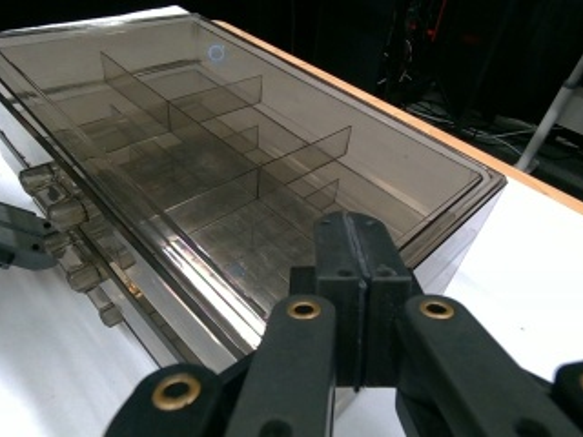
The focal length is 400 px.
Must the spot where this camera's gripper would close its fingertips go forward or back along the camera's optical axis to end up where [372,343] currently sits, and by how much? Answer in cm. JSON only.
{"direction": "back", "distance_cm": 3.4}

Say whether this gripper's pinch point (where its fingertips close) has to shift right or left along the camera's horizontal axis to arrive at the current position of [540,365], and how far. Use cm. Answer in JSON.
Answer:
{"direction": "right", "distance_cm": 12.6}

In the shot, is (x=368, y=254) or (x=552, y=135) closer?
(x=368, y=254)

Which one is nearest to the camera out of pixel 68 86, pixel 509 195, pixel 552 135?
pixel 68 86

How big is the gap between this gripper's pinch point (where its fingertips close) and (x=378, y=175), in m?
0.10

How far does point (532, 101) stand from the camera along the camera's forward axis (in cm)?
179.3

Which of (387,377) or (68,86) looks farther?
(68,86)

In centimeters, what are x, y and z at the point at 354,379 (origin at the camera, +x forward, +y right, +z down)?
(7.8, 1.3, 3.2)

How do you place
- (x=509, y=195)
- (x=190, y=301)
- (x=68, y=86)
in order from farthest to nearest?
(x=509, y=195), (x=68, y=86), (x=190, y=301)

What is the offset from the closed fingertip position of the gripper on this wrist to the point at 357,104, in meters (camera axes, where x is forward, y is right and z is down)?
(0.092, 0.020, -0.065)

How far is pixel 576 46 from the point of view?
1.58 m

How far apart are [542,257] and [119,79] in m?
0.31

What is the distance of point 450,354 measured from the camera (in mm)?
56

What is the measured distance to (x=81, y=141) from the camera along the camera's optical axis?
0.14 meters

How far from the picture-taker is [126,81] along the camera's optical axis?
0.23 m

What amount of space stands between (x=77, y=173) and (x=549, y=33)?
2.04 meters

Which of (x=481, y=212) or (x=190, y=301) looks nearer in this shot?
(x=190, y=301)

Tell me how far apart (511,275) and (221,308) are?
24.2 centimetres

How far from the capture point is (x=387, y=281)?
0.07 metres

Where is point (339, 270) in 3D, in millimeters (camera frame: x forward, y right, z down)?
(77, 10, 10)

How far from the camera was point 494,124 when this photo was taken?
1870 mm

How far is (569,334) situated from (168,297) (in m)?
0.25

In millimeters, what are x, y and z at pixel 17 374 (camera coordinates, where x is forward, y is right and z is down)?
(189, -127, 72)

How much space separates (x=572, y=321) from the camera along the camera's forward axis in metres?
0.24

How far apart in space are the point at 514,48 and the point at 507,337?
1913 mm

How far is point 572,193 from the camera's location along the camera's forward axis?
5.073 feet

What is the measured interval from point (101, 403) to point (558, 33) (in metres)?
2.05
